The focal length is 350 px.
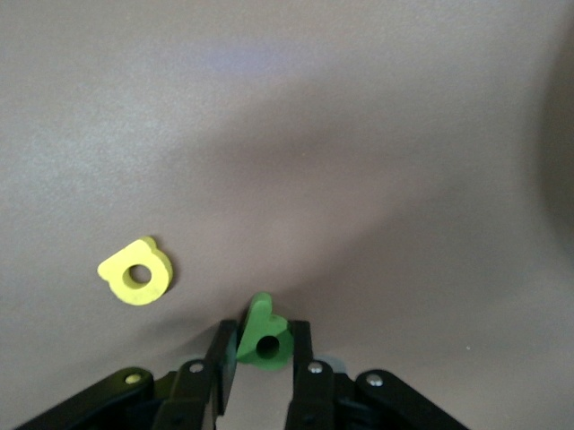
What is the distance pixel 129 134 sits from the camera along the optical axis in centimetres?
13.7

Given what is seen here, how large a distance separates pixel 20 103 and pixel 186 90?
63mm

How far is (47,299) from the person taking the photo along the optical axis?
0.15 m

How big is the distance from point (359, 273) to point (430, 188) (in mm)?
49

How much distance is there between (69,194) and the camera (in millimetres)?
140

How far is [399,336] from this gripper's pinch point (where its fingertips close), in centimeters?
6.3

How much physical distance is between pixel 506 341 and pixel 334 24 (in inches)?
6.59

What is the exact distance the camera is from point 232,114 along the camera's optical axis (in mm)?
139

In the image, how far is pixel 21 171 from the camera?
137 millimetres

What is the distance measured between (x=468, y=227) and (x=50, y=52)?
185 millimetres

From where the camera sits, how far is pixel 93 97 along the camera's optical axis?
0.13m

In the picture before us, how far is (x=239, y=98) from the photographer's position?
0.14m

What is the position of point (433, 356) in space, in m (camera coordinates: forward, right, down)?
(0.168, 0.070, 0.069)

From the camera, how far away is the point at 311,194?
0.485ft

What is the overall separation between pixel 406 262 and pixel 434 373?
61mm

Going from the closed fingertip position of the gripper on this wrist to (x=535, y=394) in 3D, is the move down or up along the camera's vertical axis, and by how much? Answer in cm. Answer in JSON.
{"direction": "down", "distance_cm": 3.2}

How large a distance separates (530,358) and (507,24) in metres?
0.16

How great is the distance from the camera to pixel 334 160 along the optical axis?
5.74 inches

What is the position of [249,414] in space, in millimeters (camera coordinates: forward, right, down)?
(167, -19, 96)

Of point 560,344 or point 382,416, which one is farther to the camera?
point 560,344

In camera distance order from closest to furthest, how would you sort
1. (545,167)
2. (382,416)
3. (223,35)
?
1. (382,416)
2. (223,35)
3. (545,167)

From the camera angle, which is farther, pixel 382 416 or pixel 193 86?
pixel 193 86

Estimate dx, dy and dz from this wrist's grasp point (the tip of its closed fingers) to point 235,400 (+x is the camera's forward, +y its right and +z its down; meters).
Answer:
(0.001, -0.015, 0.028)

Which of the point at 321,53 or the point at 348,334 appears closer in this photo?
the point at 321,53

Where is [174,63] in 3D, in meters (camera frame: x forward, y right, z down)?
(0.134, -0.044, -0.059)

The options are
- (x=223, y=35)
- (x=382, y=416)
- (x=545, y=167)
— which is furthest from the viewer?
(x=545, y=167)

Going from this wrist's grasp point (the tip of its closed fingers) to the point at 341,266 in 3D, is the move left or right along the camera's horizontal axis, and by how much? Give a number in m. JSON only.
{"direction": "right", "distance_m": 0.034}
